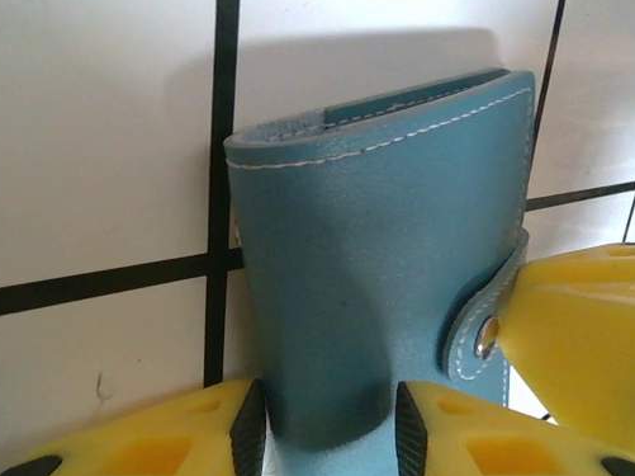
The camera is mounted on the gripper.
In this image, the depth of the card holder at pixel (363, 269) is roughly 3.2 inches.
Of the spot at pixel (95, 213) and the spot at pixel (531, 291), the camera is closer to the spot at pixel (95, 213).
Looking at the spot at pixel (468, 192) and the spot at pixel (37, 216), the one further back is the spot at pixel (468, 192).
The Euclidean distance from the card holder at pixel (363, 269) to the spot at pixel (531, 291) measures 1.8 inches.
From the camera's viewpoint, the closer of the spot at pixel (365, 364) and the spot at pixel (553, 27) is the spot at pixel (365, 364).
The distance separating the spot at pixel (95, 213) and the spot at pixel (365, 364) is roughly 2.0 inches.
